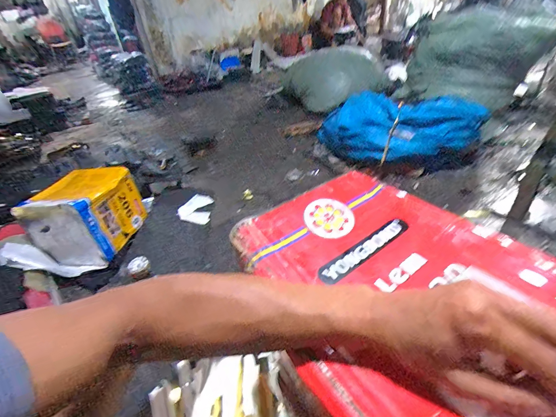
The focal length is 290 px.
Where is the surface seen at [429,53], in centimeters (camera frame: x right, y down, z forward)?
(72.6, -74.5, 140.4)

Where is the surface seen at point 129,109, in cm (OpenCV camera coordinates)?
(-121.6, -80.5, 238.9)

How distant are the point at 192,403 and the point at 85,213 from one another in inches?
23.09

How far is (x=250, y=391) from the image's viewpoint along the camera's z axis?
609 millimetres

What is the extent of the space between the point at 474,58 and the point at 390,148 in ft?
1.98

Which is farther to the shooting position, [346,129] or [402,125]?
[346,129]

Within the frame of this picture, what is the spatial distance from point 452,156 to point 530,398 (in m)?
1.16

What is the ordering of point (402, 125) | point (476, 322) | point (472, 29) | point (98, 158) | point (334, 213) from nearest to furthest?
1. point (476, 322)
2. point (334, 213)
3. point (402, 125)
4. point (472, 29)
5. point (98, 158)

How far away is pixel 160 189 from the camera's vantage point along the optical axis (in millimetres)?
1328

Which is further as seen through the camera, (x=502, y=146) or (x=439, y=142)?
(x=502, y=146)

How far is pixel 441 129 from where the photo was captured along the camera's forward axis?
3.663 ft

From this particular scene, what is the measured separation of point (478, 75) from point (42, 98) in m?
2.83

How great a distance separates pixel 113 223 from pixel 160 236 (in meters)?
0.16

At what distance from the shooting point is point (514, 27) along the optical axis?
3.766 ft

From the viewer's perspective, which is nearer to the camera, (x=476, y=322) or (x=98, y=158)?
(x=476, y=322)

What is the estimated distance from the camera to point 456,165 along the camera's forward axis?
1.18 metres

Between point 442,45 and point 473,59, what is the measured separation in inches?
6.05

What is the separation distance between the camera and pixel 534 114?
1579 millimetres

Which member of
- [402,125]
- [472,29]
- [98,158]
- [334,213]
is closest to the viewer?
[334,213]

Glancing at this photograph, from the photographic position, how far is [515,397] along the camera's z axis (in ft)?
0.61

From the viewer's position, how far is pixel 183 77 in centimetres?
257.3

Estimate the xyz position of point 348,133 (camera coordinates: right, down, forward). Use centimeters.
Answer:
(31.3, -33.1, 129.6)

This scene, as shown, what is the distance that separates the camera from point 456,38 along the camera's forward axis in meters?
1.30
